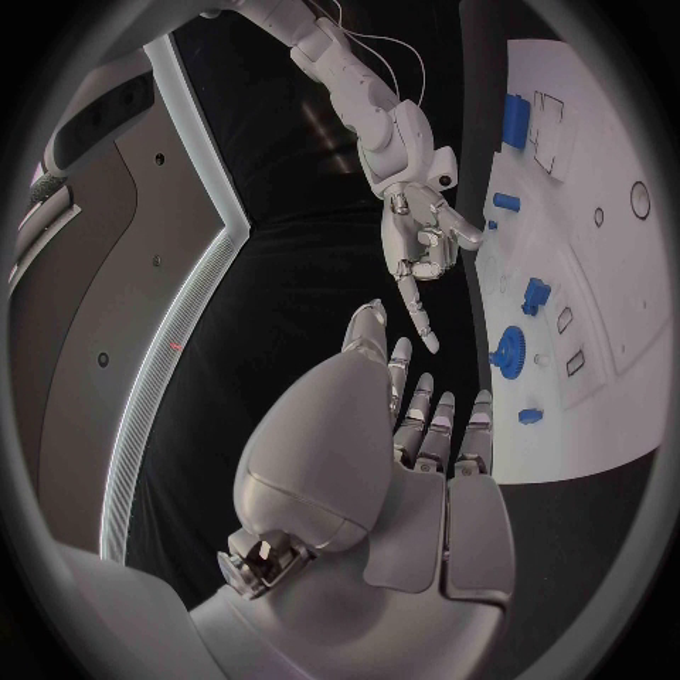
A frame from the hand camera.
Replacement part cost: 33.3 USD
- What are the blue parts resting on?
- A white surface with black outlines
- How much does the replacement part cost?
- The replacement part costs 33.3 USD.
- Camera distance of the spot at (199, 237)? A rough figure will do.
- About 117 centimetres from the camera.
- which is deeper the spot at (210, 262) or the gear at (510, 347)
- The spot at (210, 262) lies farther out.
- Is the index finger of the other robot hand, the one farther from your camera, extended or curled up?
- Extended
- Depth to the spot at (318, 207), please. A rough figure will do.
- Close to 127 centimetres.
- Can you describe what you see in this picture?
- A wrist camera view shows a grey robotic hand in the foreground, a second robot arm and hand beyond it, and a white surface with blue parts and black outlines on the right.
